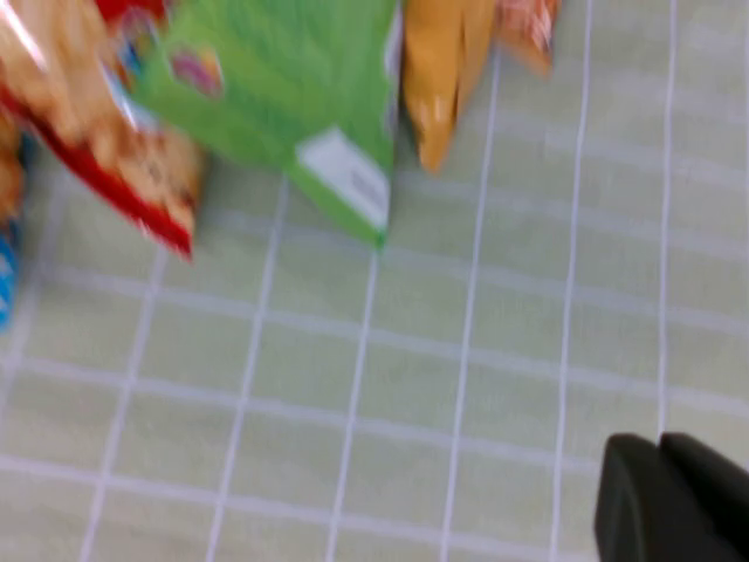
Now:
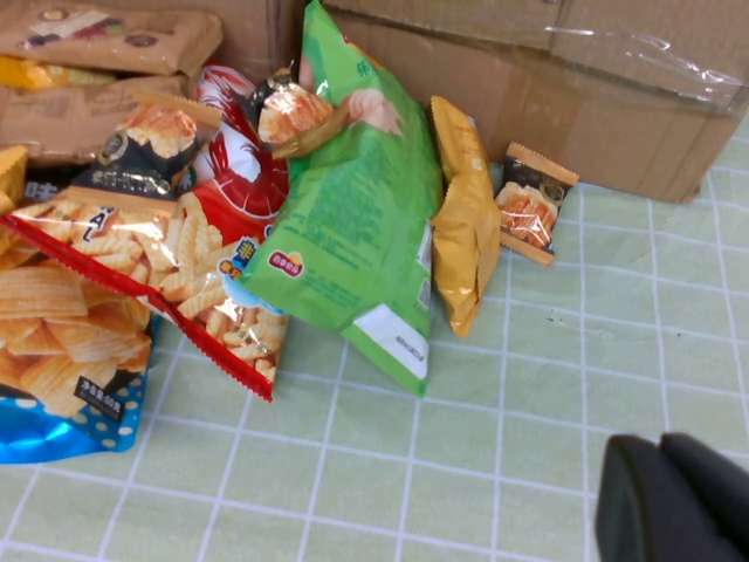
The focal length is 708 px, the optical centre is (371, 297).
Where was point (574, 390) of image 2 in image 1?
[561, 243]
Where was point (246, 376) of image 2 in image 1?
[155, 228]
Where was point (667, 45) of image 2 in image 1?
out of view
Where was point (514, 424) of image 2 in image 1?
[488, 287]
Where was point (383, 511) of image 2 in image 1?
[330, 392]
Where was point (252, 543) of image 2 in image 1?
[172, 433]
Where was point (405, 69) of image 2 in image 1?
out of view
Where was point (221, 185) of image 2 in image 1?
out of view
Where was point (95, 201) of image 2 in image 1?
out of view
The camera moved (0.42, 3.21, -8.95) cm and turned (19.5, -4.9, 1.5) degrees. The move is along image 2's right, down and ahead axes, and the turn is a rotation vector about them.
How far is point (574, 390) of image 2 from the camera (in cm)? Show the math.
Match in image 1: (561, 243)
Lens distortion: small
With the camera's turn undone = (561, 243) rotated by (-19.5, 4.9, -1.5) degrees = (637, 484)
Parallax in y = 484 - 390 = 94 px
Pixels from centre = 484 - 297 = 187 px
Depth = (focal length × move down - pixels from centre × move ahead) / parallax = (708 × 3.21 - 187 × (-8.95)) / 94 = (2272.68 - (-1673.65)) / 94 = 3946.33 / 94 = 42.0 cm
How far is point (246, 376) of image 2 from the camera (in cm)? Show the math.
Match in image 1: (155, 228)
Lens distortion: small
With the camera's turn undone = (155, 228) rotated by (-19.5, 4.9, -1.5) degrees = (217, 477)
Parallax in y = 477 - 376 = 101 px
Pixels from centre = 477 - 297 = 180 px
Depth = (focal length × move down - pixels from centre × move ahead) / parallax = (708 × 3.21 - 180 × (-8.95)) / 101 = (2272.68 - (-1611)) / 101 = 3883.68 / 101 = 38.5 cm
